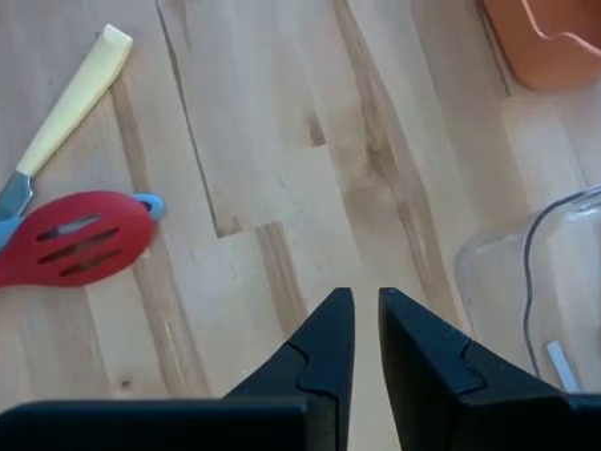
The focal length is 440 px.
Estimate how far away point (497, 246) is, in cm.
31.0
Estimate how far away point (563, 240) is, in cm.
31.6
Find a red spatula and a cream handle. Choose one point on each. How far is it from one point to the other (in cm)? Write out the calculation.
Red spatula: at (83, 238), depth ≈ 25.4 cm
Cream handle: at (103, 64), depth ≈ 27.6 cm
Difference across the image ≈ 11.1 cm
Depth difference = 27.6 − 25.4 = 2.2 cm
Distance = √(difference across the image² + depth difference²) = √(11.1² + 2.2²) = 11.3 cm
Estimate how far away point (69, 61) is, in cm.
28.5
